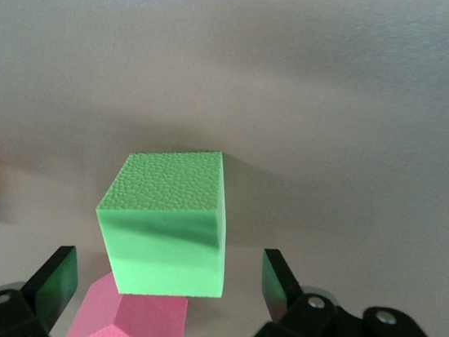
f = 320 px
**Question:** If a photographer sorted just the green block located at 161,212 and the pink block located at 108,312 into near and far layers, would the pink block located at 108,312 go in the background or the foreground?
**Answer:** the background

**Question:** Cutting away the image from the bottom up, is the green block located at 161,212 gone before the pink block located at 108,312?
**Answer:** no

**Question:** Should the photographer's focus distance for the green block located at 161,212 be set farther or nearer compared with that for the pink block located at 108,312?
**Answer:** nearer

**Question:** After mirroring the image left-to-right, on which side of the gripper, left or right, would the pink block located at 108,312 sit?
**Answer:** right

